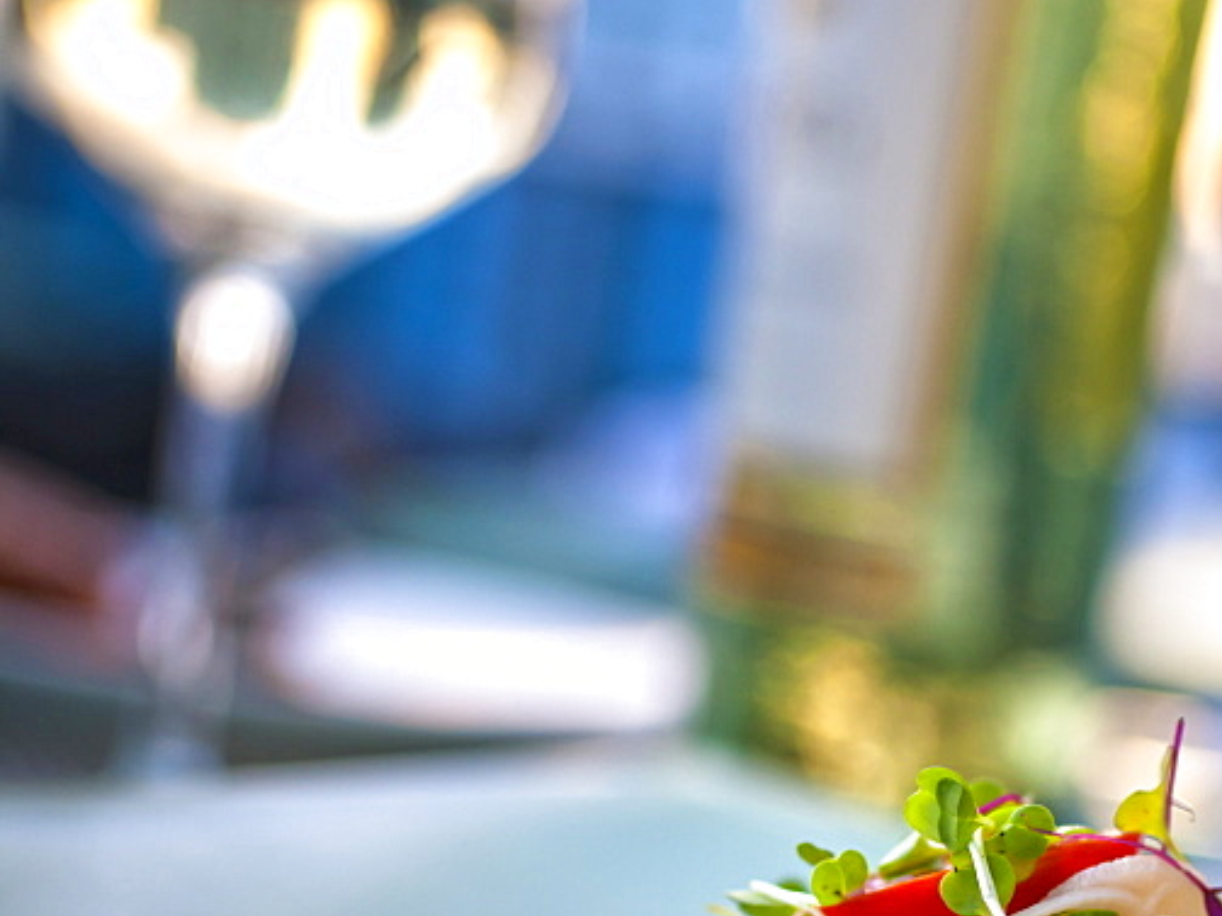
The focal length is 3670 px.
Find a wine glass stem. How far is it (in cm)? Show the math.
Location: (205, 509)
Endpoints: (166, 771), (234, 266)
Apparent span = √((234 - 166)² + (771 - 266)²) = 510 px
Actual span ≈ 8.8 cm
Distance from the camera = focal length · actual span / apparent span = 3670 · 8.8 / 510 = 63.3 cm
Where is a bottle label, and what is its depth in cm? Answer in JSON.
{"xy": [863, 168], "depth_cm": 64.8}
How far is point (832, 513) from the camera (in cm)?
67.1
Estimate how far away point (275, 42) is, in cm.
60.0
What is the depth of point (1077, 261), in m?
0.683
